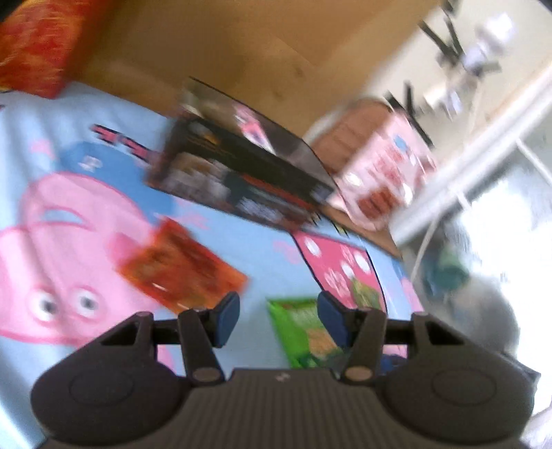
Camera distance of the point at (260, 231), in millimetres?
roughly 283 millimetres
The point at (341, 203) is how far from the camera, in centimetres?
roughly 49.2 centimetres
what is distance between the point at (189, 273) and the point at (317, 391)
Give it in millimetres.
roughly 143 millimetres
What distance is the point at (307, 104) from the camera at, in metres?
roughly 0.400 metres
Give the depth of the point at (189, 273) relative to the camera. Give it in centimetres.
roughly 17.4 centimetres
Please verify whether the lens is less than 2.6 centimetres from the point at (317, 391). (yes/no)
no
